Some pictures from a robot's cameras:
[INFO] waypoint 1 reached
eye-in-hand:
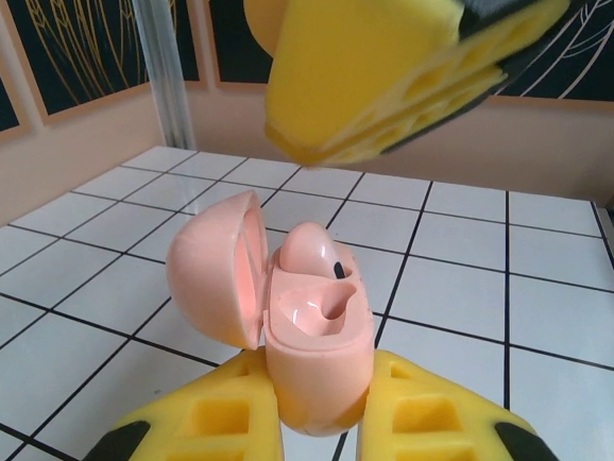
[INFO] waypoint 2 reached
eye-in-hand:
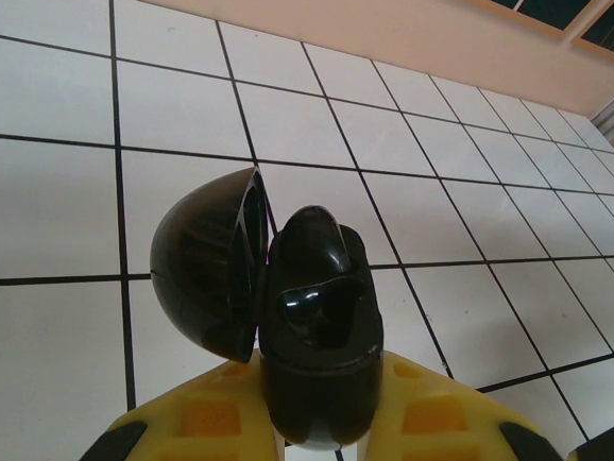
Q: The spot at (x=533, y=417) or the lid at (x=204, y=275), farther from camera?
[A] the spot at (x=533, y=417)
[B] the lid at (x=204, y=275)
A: [A] the spot at (x=533, y=417)
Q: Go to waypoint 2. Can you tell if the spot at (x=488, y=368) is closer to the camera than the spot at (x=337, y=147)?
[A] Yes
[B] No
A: [A] Yes
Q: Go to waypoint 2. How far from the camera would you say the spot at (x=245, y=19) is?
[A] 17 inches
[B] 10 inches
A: [A] 17 inches
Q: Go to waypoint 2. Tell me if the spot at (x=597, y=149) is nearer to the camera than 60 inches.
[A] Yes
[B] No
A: [A] Yes
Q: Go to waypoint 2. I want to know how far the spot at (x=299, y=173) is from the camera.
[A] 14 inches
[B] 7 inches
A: [A] 14 inches
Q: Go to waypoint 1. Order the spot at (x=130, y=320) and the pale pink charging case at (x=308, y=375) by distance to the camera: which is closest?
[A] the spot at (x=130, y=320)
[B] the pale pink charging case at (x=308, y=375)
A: [B] the pale pink charging case at (x=308, y=375)
